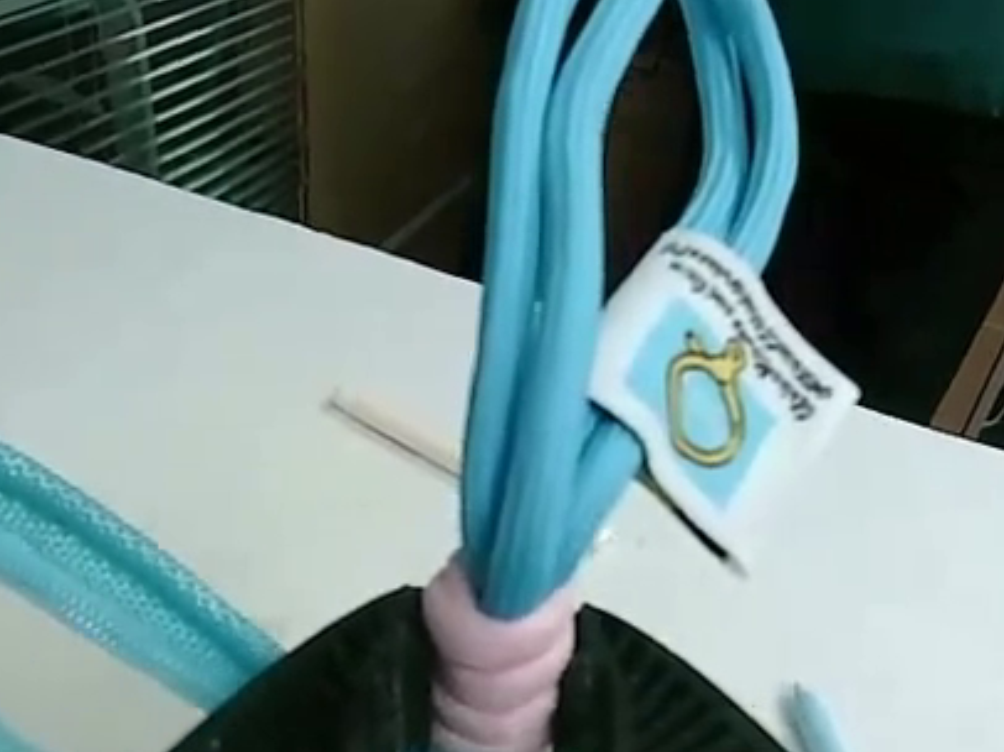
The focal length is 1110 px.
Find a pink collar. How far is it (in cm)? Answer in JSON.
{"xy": [495, 718], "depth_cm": 13.2}
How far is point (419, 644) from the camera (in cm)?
13.1
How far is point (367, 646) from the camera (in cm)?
12.6
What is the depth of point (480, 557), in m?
0.12
